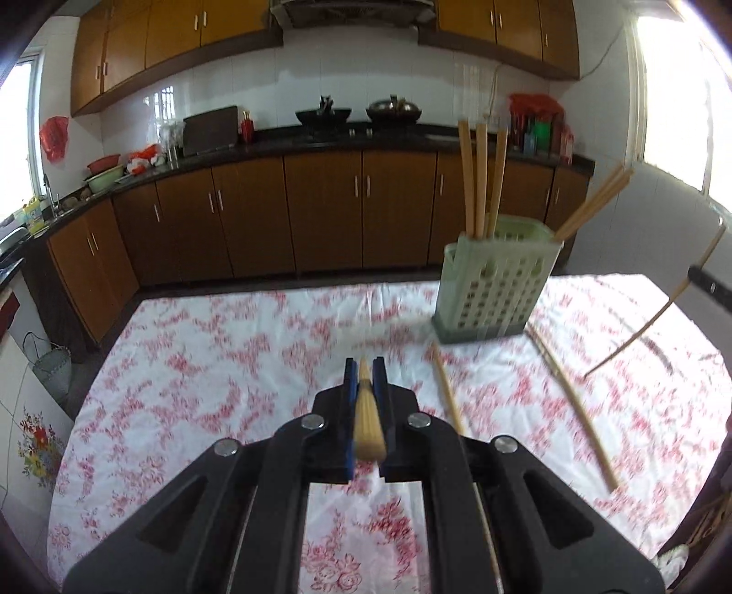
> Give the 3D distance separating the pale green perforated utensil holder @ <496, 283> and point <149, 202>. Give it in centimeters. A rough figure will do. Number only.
168
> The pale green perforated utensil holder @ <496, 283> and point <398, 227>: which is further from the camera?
point <398, 227>
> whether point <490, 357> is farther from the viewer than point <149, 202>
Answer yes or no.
no
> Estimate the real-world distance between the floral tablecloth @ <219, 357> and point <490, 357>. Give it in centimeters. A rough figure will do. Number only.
33
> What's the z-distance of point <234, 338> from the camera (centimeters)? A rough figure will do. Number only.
33
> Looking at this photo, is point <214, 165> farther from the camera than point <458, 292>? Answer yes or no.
yes
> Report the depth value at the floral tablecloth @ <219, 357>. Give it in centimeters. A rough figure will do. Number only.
30
